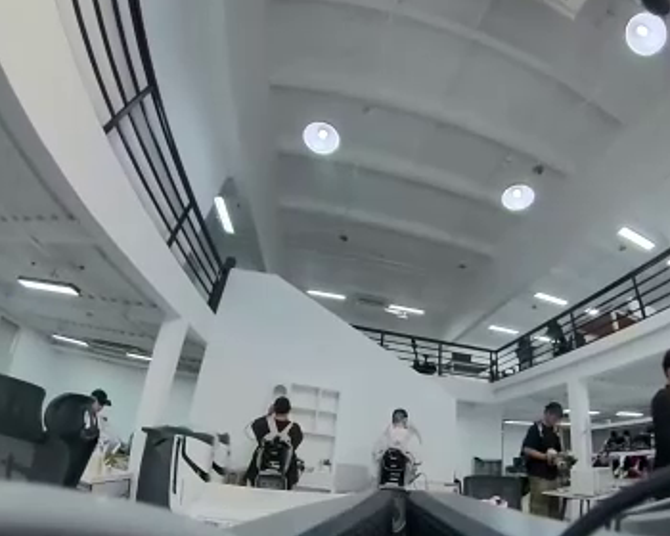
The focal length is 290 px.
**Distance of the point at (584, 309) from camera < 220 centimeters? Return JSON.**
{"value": false}

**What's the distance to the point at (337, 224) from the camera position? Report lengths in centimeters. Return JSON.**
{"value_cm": 636.1}

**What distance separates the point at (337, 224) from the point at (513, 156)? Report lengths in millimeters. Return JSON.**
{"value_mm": 3669}

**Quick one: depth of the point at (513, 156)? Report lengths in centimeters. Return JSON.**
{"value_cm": 430.0}

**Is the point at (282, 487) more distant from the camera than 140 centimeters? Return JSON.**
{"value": true}

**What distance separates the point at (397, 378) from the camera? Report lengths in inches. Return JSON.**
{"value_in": 159.6}

